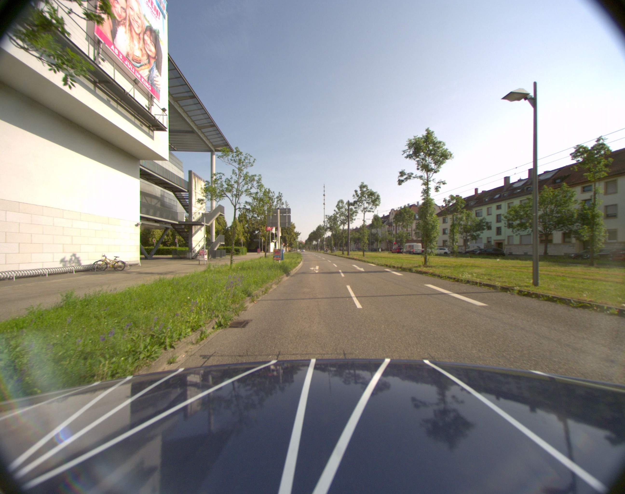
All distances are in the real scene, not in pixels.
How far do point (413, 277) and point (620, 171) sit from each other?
3830cm

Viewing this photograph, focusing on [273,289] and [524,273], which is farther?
[524,273]

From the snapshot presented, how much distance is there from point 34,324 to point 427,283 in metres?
11.5

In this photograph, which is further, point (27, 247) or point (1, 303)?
point (27, 247)

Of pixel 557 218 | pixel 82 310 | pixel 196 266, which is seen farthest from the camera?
pixel 557 218

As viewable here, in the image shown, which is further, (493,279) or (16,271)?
(16,271)

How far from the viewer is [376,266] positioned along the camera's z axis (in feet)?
55.1

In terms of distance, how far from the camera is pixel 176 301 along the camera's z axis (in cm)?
550

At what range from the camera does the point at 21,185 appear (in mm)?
9988

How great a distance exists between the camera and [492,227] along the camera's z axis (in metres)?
45.1

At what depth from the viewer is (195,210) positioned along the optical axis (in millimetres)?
26852

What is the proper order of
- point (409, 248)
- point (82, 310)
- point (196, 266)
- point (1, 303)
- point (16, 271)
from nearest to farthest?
point (82, 310) → point (1, 303) → point (16, 271) → point (196, 266) → point (409, 248)

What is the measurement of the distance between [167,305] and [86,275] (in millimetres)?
11167

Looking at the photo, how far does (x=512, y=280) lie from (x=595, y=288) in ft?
6.66

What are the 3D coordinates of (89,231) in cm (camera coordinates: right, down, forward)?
(-1353, -109, 1327)

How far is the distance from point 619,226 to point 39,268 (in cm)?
5397

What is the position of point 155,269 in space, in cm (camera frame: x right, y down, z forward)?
(-1096, 140, 1520)

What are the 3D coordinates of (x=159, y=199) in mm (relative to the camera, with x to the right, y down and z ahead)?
(-18101, -5816, 25686)

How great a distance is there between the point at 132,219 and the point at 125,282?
906cm

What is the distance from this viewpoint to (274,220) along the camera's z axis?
18512mm

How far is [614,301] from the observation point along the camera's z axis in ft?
18.0

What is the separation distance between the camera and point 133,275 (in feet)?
40.3

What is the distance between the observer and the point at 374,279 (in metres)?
10.6
